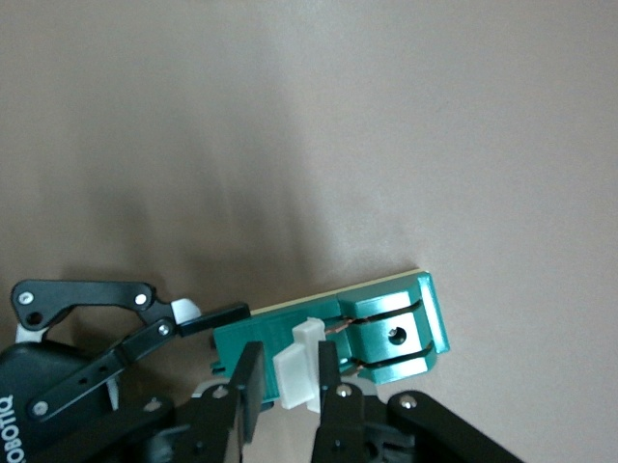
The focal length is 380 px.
Determine the distance from pixel <552, 294> to pixel <164, 311>.
A) 0.41 m B) 0.22 m
B
What depth would a depth sensor at the camera report for pixel <149, 171>?
A) 0.36 m B) 0.22 m
B
Between pixel <121, 212> and the switch @ <386, 333>, how far is it?
A) 0.17 m B) 0.32 m C) 0.61 m
A
For the log: distance between pixel <511, 386> and pixel <149, 171>?
A) 0.06 m B) 0.03 m C) 0.25 m D) 0.12 m
C
depth from camera for pixel <121, 212>
A) 0.22 m B) 0.85 m C) 0.44 m
A
Please compare the switch @ <386, 333> and pixel <75, 446> and say which is nearer to the camera.
A) the switch @ <386, 333> B) pixel <75, 446>
B
